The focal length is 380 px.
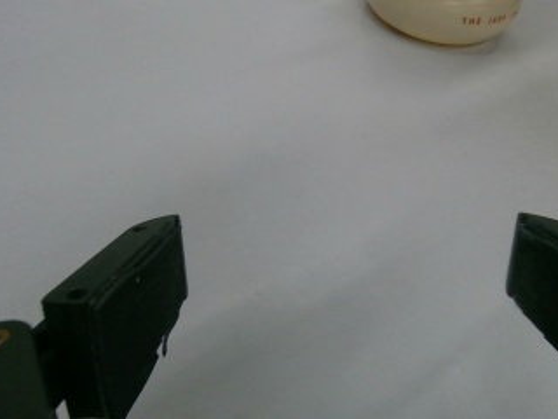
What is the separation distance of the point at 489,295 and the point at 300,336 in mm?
72

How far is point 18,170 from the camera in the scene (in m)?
0.164

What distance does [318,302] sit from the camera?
0.132 metres

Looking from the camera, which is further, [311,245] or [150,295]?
[311,245]

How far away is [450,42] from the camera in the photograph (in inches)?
8.98

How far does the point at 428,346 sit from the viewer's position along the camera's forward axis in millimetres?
123

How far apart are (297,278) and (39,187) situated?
11.0cm

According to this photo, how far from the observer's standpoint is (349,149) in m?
0.177

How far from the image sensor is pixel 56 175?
0.535 feet

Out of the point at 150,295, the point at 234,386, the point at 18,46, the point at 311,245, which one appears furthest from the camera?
the point at 18,46

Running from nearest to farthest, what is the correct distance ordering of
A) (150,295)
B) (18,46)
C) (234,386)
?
(150,295) → (234,386) → (18,46)

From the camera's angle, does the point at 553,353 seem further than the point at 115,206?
No

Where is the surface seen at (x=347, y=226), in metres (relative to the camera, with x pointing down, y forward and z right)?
(0.007, 0.152, 0.028)

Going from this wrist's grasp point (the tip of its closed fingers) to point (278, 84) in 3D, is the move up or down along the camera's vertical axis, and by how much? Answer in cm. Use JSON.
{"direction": "up", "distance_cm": 7.5}

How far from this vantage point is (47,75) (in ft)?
0.661

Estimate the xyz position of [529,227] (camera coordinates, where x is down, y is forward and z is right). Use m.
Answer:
(0.004, 0.081, 0.057)

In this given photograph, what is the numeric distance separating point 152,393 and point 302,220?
7.8 cm

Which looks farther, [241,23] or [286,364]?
[241,23]

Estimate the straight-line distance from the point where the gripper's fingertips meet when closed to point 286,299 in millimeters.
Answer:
35

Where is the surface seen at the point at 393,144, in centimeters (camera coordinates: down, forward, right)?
(-3.2, 18.0, 5.6)

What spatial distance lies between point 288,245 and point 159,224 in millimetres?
69

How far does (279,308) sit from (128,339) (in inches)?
2.67

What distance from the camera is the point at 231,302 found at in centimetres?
13.2

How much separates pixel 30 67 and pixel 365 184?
183 mm

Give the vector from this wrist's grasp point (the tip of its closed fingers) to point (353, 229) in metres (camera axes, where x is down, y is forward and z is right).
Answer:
(0.001, 0.038, 0.012)

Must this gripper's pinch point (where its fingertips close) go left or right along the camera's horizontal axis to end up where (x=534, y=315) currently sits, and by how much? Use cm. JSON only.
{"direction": "right", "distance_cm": 3.9}

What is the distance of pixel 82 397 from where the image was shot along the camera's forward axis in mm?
63
